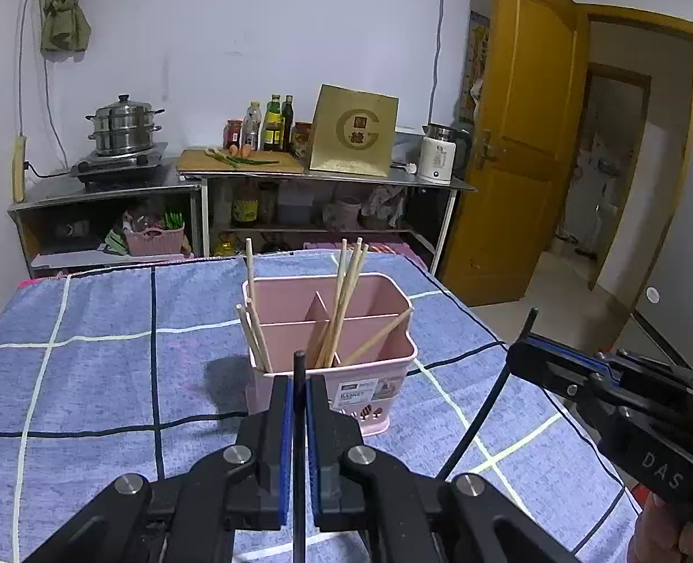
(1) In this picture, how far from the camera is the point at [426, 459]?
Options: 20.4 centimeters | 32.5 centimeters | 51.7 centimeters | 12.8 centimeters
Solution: 32.5 centimeters
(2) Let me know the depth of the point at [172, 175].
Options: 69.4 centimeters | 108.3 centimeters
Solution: 108.3 centimeters
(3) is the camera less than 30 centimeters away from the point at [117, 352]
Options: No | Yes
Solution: No
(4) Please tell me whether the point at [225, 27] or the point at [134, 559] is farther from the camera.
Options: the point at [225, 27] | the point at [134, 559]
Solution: the point at [225, 27]
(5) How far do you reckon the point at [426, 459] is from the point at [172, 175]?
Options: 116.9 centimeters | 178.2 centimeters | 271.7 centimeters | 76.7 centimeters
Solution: 116.9 centimeters
